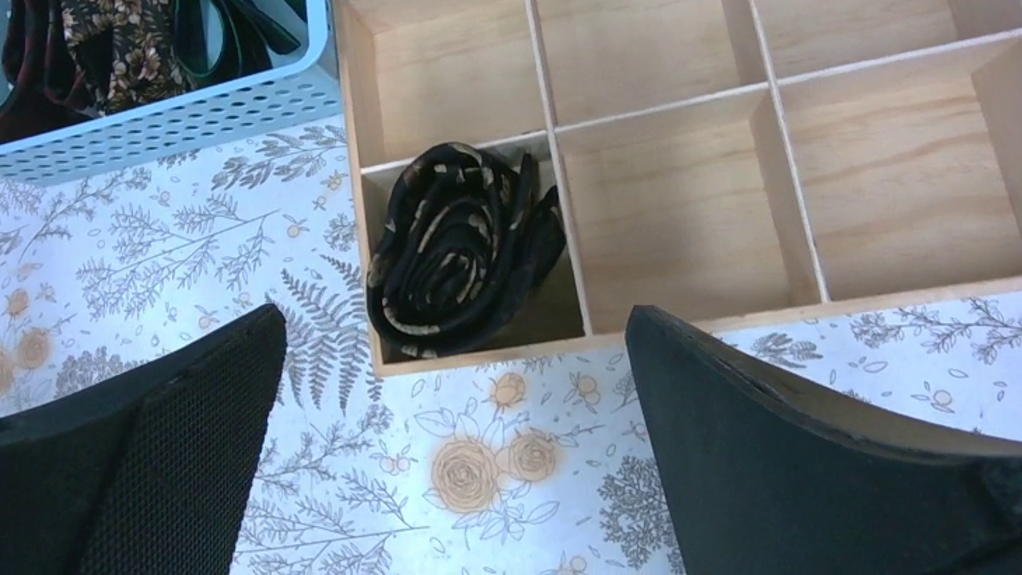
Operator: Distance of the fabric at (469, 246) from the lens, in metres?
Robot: around 0.303m
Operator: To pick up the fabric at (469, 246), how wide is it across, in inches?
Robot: around 3.3in
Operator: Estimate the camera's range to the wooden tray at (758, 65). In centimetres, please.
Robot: around 30.2cm
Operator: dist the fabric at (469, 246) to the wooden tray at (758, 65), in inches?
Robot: around 6.7in
